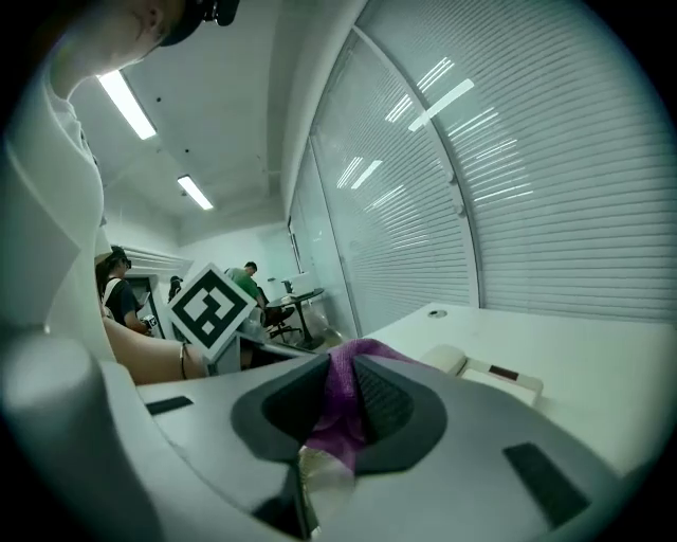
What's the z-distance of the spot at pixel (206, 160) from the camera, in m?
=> 2.118
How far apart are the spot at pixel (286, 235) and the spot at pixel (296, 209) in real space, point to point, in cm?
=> 177.5
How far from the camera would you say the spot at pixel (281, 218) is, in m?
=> 4.328
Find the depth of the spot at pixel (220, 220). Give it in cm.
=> 374.4
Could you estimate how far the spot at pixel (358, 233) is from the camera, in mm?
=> 1085
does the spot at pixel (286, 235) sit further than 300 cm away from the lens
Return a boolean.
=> true
